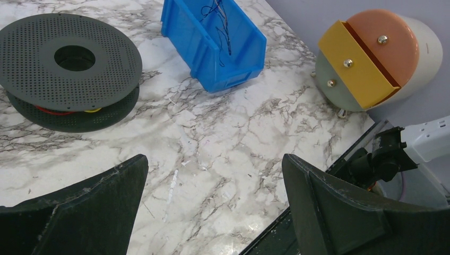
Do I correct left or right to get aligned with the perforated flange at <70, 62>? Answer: Easy: left.
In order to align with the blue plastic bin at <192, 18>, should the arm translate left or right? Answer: Left!
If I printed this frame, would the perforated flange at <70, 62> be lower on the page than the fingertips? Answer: No.
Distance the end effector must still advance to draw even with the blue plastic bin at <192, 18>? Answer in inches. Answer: About 14.7 in.
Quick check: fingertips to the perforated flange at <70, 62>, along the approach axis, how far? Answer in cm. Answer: Roughly 24.5 cm.
